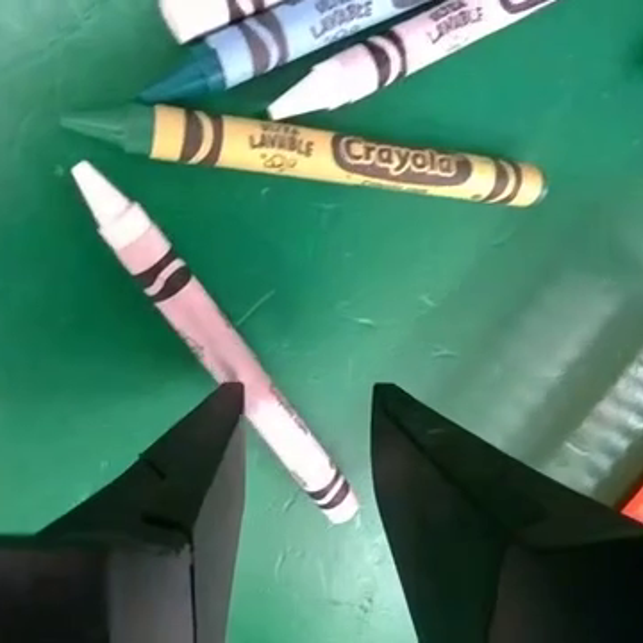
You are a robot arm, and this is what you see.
which way does the blue crayon @ 281,34 need to move to get to the white crayon @ 131,233? left or right? Return JSON. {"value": "left"}
To get to the yellow-green crayon @ 167,133, must the blue crayon @ 281,34 move right or left in the picture? Return JSON. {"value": "left"}
In the wrist camera image, which vertical direction is the blue crayon @ 281,34 from the white crayon @ 131,233? Reply with down or up. Return JSON. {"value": "up"}
In this photo, which way must the yellow-green crayon @ 167,133 travel vertically to reach the white crayon @ 131,233: up or down? Return JSON. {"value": "down"}
